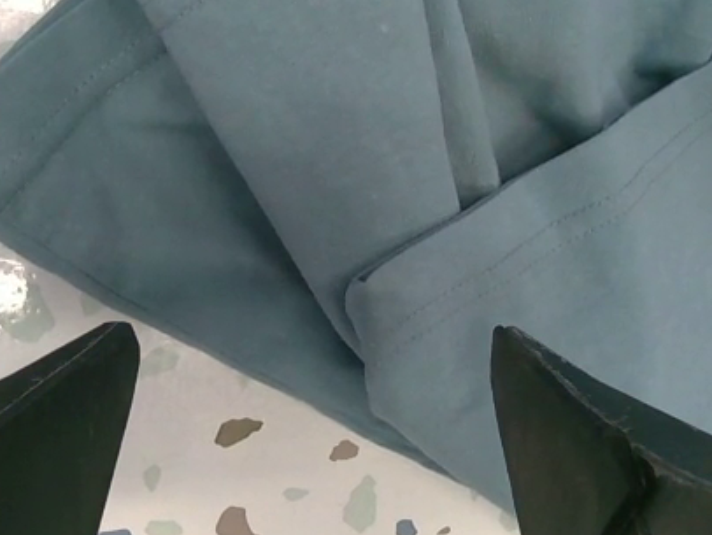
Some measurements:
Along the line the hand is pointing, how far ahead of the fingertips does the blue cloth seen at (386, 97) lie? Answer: Looks like 2.5 inches.
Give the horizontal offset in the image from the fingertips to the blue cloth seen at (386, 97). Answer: 0.7 inches right or so.
